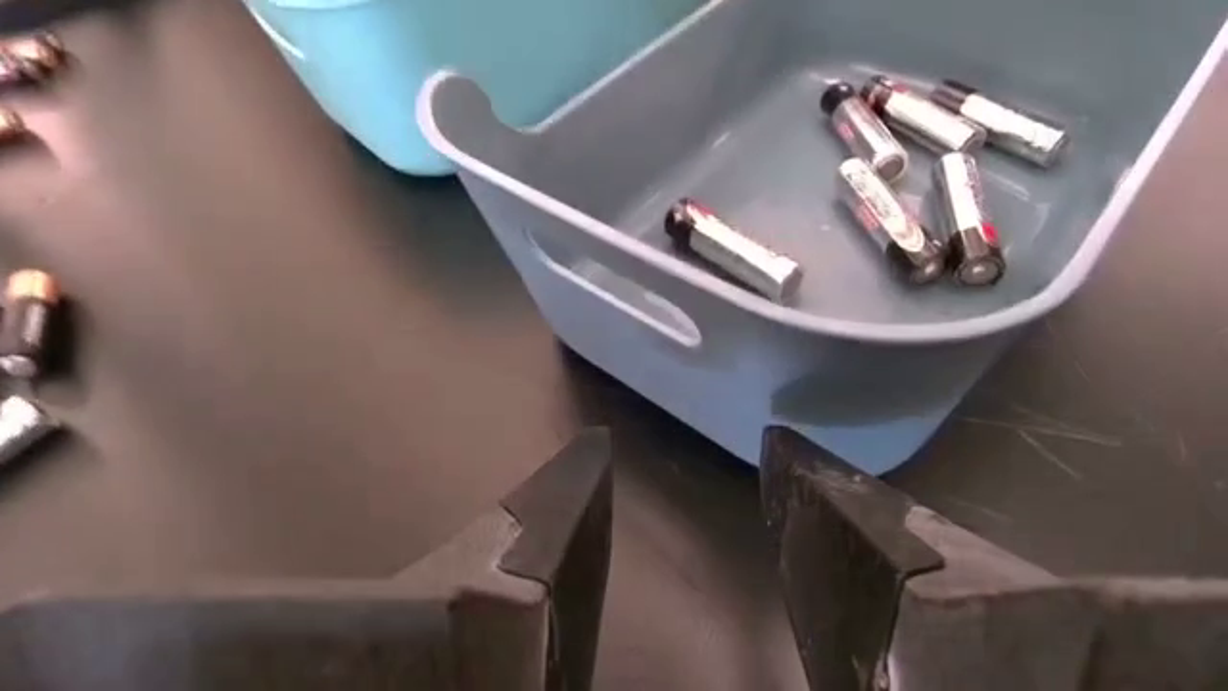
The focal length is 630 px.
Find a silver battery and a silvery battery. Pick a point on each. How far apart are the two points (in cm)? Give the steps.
Silver battery: pixel (914, 116), depth ≈ 22.2 cm
Silvery battery: pixel (914, 252), depth ≈ 18.5 cm
Offset across the image ≈ 5.7 cm
Depth offset = 22.2 - 18.5 = 3.7 cm
Distance = sqrt(offset across the image^2 + depth offset^2) = sqrt(5.7^2 + 3.7^2) = 6.8 cm
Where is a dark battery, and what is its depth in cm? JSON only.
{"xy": [31, 290], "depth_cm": 23.4}
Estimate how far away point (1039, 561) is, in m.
0.138
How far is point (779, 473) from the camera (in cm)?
9.0
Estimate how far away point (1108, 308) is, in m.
0.176
